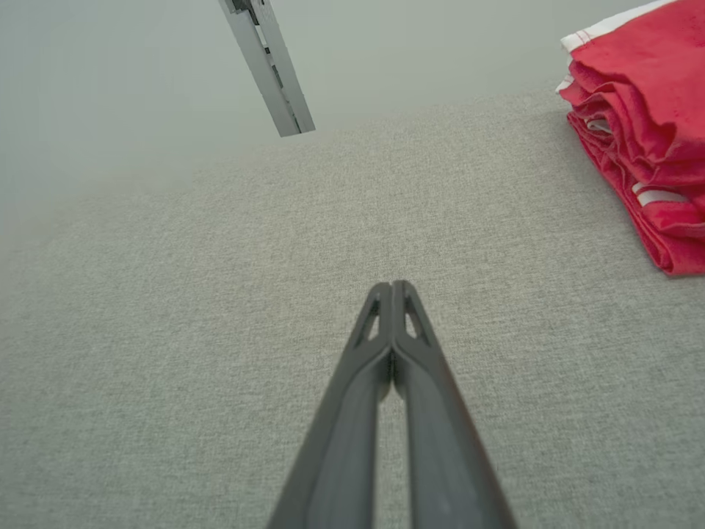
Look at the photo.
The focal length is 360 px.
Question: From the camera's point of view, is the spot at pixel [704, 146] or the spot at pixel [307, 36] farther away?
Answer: The spot at pixel [307, 36].

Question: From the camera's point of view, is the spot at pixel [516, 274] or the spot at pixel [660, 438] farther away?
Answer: The spot at pixel [516, 274].

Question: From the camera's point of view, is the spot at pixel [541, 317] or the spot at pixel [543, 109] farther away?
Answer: The spot at pixel [543, 109].

